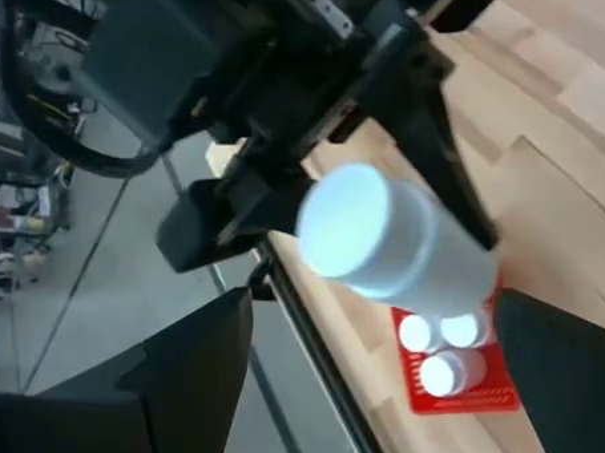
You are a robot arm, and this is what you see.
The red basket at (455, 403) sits 0.401 metres from the camera.
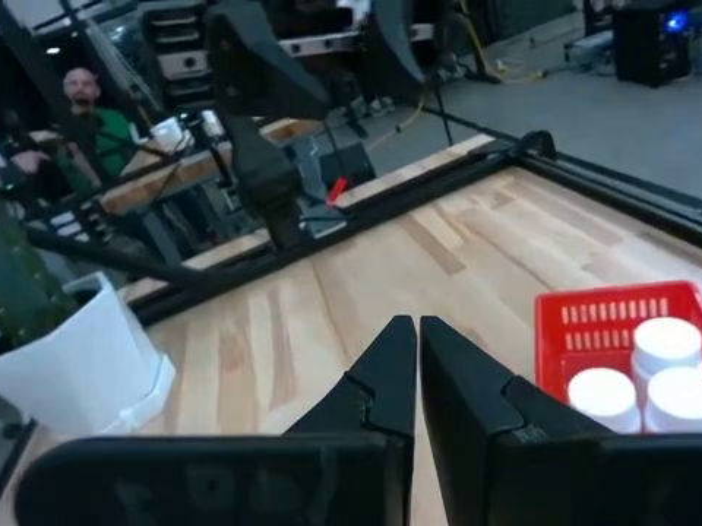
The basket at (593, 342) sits 0.371 metres from the camera.
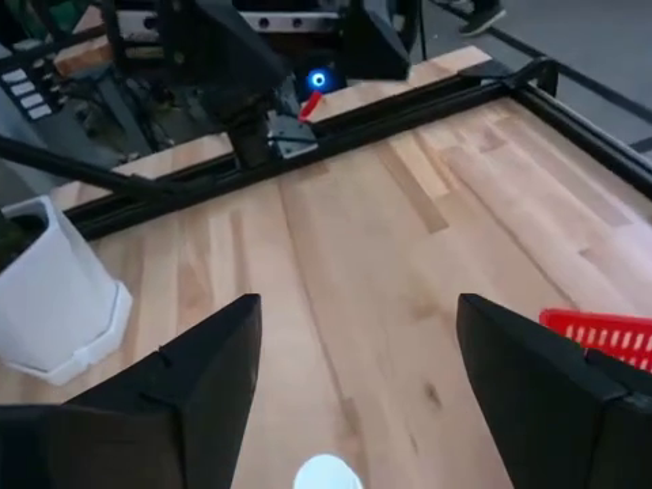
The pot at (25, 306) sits 0.376 metres from the camera.
